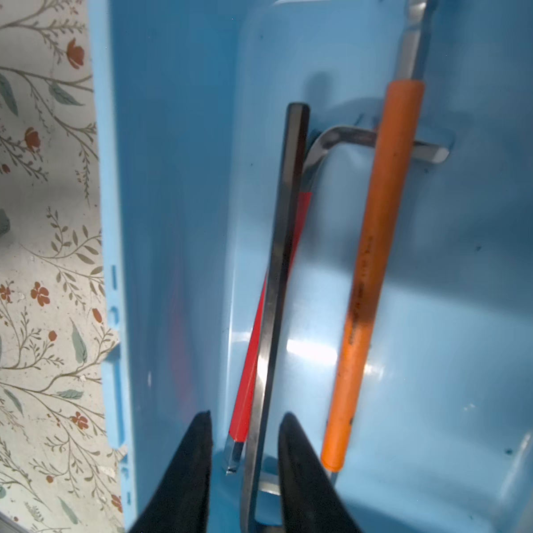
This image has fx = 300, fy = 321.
the handle at (404,95) from gripper fingertips	11 cm
